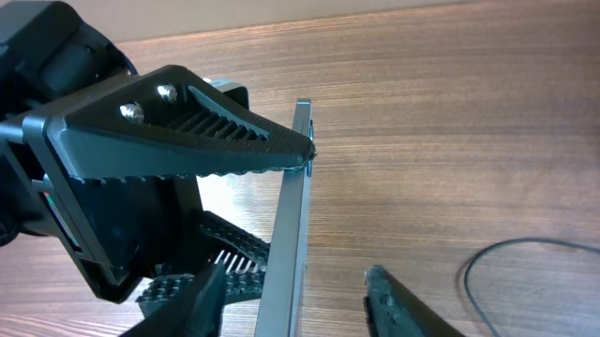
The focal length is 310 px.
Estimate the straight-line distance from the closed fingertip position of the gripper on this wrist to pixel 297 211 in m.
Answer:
0.022

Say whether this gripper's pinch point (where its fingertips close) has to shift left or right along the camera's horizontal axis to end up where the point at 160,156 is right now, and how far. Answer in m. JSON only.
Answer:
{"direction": "left", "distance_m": 0.046}

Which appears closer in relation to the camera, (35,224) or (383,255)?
(35,224)

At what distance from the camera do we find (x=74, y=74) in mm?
178

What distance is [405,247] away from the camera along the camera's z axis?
1.261ft

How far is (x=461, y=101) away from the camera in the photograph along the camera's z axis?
0.437 metres

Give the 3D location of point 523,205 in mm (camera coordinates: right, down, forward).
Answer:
(282, 47, 375)

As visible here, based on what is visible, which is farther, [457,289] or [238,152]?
[457,289]

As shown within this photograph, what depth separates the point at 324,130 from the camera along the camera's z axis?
461 millimetres

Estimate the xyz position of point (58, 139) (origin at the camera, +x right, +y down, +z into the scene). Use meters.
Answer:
(-0.076, -0.009, 0.096)

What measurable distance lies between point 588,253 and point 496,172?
127mm

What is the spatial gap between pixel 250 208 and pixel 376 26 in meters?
0.365

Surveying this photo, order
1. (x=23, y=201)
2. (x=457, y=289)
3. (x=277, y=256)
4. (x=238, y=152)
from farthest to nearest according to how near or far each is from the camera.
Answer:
(x=457, y=289)
(x=23, y=201)
(x=238, y=152)
(x=277, y=256)

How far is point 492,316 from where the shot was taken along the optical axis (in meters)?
0.343

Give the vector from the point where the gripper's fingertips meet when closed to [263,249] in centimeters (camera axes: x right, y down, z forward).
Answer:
(-1.8, 1.1, 7.6)

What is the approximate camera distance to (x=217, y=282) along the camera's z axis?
0.287 ft

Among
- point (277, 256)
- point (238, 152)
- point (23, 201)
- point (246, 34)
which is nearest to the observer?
point (277, 256)

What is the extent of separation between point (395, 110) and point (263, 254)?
0.353m

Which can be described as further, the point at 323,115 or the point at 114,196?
the point at 323,115

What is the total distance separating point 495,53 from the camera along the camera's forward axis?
0.452 m

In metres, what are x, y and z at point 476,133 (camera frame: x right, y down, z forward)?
(0.248, -0.047, 0.417)

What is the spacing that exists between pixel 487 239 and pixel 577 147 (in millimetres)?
172

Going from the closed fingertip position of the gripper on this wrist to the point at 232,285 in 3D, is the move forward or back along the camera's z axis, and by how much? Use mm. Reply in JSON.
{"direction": "forward", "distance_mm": 56}

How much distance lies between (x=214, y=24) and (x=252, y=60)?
11.2cm

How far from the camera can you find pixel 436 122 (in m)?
0.433

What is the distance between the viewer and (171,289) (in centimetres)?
14.8

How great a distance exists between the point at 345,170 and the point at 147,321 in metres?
0.387
